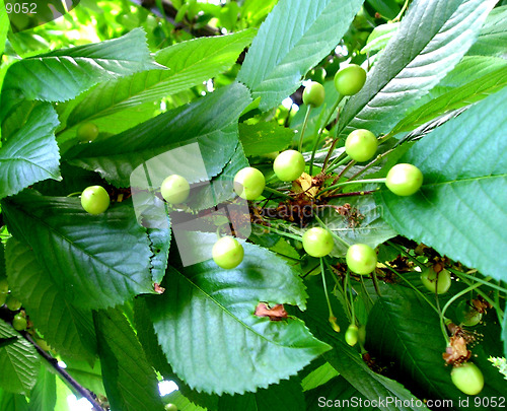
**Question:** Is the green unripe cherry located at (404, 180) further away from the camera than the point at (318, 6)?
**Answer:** No

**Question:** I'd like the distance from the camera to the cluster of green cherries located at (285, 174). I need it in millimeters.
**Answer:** 194 mm

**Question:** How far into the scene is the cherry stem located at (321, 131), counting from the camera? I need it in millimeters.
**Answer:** 214 mm

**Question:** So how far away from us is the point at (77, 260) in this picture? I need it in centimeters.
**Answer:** 20.6 cm

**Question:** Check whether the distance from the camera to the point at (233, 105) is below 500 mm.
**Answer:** Yes

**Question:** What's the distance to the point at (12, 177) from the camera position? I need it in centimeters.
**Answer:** 19.5 cm

